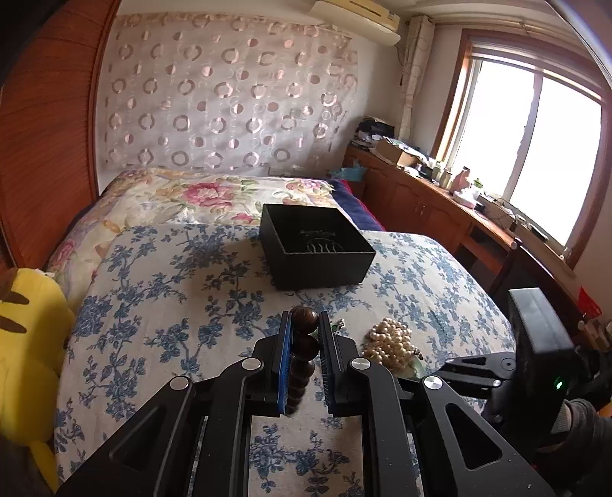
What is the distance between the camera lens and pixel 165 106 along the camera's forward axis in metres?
1.374

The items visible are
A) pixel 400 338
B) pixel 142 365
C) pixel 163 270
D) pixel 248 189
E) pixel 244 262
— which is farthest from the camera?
pixel 248 189

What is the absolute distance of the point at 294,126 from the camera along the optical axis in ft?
6.236

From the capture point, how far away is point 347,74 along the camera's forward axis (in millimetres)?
1680

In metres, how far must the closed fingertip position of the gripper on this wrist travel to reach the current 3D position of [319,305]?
0.155

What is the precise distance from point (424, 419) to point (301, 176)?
234.3 centimetres

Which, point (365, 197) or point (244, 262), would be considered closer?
point (244, 262)

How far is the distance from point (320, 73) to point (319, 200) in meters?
1.362

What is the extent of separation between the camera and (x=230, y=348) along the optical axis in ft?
0.687

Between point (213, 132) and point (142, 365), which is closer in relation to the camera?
point (142, 365)

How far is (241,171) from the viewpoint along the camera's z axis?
6.635 feet

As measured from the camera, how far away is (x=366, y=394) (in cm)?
6.2

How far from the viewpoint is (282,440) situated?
0.149 metres

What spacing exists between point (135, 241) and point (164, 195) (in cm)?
88.9

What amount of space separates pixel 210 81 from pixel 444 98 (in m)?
2.014

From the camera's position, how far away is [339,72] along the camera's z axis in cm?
165.2

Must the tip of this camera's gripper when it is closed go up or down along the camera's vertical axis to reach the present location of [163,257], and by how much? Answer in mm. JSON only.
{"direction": "up", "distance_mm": 39}

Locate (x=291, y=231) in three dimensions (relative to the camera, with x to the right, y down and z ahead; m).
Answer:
(-0.022, -0.047, 0.373)

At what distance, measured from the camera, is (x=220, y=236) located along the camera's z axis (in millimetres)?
348

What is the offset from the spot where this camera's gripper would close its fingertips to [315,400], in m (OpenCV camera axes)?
(0.009, 0.091, 0.055)

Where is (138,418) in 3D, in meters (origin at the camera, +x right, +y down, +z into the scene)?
(-0.048, 0.045, 0.042)

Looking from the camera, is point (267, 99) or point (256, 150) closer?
point (267, 99)

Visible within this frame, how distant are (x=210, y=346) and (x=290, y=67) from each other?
218.5 cm

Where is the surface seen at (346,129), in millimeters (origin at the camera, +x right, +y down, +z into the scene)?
(409, -1302, 2067)

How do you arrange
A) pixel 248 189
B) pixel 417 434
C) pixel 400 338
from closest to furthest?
pixel 417 434 → pixel 400 338 → pixel 248 189

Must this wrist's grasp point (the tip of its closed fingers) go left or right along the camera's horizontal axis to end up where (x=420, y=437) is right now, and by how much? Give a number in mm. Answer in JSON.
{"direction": "right", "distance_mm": 35}

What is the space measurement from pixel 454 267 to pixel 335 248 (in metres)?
0.299
